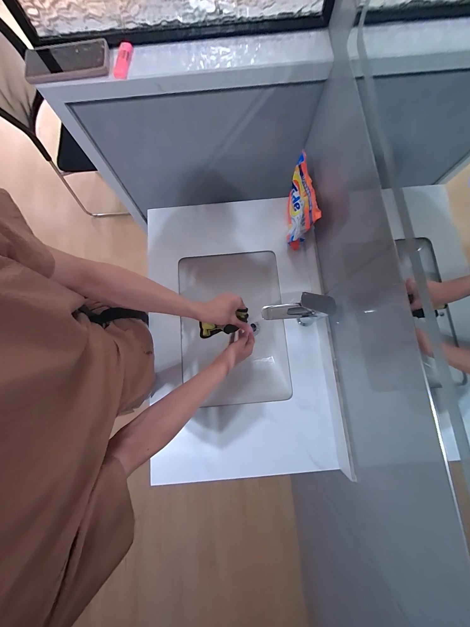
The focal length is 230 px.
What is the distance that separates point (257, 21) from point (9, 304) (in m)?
0.667

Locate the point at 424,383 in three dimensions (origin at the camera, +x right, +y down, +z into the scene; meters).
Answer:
(0.489, 0.181, 0.582)

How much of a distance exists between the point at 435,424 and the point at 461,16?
0.878 metres

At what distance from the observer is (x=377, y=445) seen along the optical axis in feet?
1.974

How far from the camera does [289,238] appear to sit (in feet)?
2.144

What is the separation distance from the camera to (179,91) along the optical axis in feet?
1.564

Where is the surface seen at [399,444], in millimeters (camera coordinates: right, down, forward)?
(417, 330, 570)

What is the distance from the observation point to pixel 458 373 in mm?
625

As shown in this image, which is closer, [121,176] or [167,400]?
[167,400]

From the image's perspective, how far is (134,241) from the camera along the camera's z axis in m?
1.568

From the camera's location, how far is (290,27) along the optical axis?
1.496ft

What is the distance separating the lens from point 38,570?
0.621ft

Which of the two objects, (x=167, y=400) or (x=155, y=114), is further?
(x=155, y=114)

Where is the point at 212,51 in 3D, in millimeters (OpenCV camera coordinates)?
(-48, -550, 474)

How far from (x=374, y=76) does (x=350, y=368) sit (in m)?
0.731

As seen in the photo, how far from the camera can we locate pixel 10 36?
98.5 cm

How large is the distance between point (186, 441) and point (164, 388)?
0.151 metres

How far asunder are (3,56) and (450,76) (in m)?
1.701

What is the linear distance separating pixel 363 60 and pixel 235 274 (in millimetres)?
539

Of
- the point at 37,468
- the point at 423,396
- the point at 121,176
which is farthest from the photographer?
the point at 121,176

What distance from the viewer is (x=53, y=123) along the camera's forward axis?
52.23 inches

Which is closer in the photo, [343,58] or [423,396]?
[343,58]

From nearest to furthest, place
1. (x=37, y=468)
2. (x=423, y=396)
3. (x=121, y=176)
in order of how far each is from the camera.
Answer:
(x=37, y=468) → (x=423, y=396) → (x=121, y=176)
